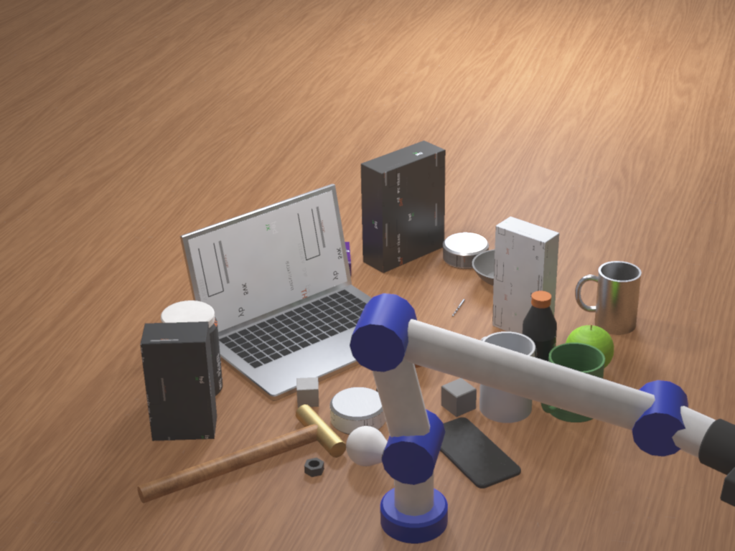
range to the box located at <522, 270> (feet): 6.9
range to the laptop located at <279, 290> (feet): 7.3
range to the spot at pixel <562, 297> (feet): 7.5
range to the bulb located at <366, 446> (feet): 6.0
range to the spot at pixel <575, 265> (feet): 7.8
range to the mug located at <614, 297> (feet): 7.0
